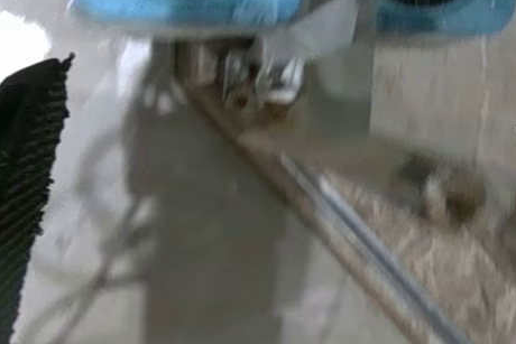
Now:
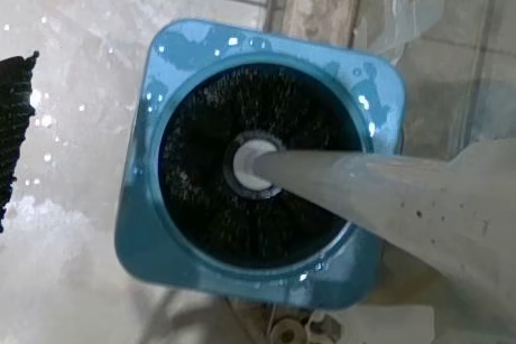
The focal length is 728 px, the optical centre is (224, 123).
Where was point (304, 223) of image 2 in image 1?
out of view
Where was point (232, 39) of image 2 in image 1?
out of view
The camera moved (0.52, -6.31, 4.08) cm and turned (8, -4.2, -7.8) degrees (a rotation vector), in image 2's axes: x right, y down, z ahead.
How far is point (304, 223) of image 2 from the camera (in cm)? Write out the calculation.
Match in image 1: out of view, so can't triangulate
Depth ≈ 27.3 cm
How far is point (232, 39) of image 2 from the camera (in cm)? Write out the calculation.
Match in image 1: out of view, so can't triangulate
Depth ≈ 26.6 cm
